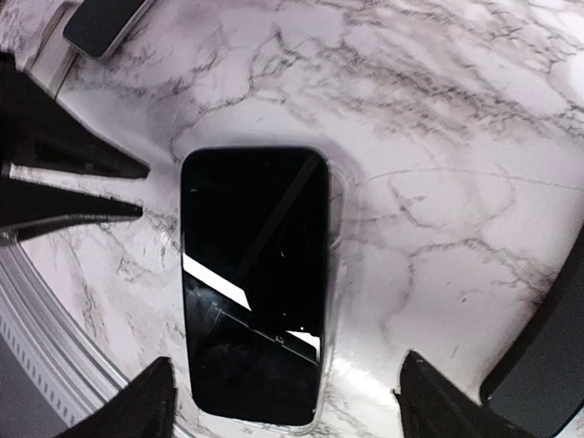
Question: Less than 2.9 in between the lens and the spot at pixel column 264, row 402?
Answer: no

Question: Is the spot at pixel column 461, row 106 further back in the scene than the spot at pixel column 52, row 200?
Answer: yes

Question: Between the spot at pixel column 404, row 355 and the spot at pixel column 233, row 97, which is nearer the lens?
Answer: spot at pixel column 404, row 355

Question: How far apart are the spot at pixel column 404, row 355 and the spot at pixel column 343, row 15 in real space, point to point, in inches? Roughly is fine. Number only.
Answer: 8

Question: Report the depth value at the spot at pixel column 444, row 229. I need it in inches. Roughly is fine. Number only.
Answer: 6

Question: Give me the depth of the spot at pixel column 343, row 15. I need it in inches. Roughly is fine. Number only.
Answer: 6

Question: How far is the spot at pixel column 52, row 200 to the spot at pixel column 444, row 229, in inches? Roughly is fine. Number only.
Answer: 7

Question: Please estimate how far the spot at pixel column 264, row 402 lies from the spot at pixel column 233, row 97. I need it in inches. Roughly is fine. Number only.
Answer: 7

